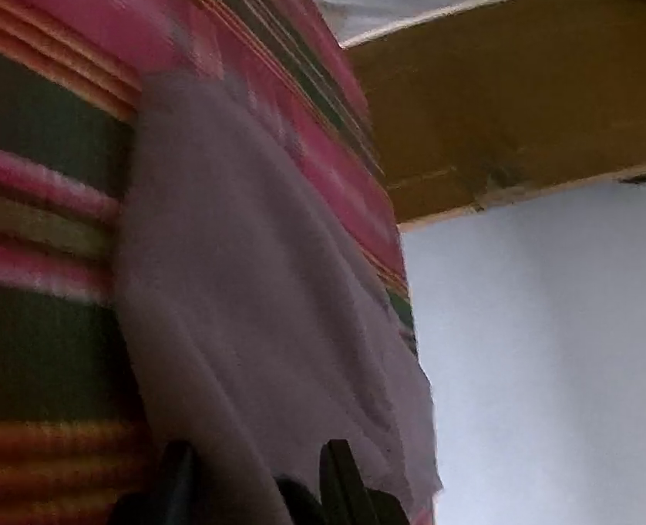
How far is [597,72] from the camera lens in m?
1.344

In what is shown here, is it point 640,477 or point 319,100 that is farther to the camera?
point 640,477

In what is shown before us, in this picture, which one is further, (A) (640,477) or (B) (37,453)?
(A) (640,477)

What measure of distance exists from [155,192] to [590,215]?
1574mm

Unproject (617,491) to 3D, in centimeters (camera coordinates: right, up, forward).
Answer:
(90.4, -62.4, 108.3)

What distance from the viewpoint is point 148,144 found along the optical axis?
16.6 cm

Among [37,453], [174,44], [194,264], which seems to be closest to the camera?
[37,453]

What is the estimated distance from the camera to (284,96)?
361mm

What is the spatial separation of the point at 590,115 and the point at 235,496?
153.8 cm

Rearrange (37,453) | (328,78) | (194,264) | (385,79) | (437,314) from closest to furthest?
(37,453) → (194,264) → (328,78) → (437,314) → (385,79)

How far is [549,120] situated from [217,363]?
146.3cm

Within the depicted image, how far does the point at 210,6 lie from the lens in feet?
0.917

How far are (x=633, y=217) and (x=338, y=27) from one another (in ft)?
4.576

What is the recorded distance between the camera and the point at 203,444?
12.7 cm

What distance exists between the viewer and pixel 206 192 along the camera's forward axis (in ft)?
0.569

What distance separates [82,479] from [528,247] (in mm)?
1546

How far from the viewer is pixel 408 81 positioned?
1654mm

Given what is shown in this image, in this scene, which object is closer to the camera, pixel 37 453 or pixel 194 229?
pixel 37 453

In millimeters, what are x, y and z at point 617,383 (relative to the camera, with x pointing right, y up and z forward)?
(901, -323, 1197)

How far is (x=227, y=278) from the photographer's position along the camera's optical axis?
0.560 ft

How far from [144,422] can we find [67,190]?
0.079m

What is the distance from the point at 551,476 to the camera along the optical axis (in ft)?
3.885

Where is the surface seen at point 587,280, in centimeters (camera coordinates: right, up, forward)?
(84.1, -2.9, 133.8)
